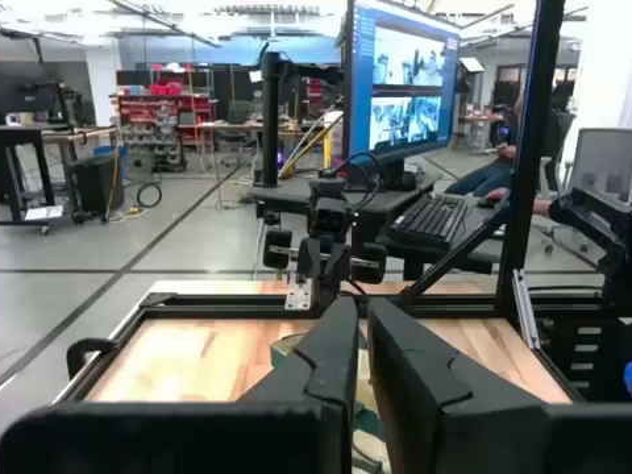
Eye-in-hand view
The range from the camera to the spot at pixel (46, 324) is 2.1 metres.
The distance between the lens and the spot at pixel (96, 104) is 4.4 metres.
Of the two, the spot at pixel (170, 386) and the spot at pixel (34, 236), the one nearest the camera is the spot at pixel (170, 386).
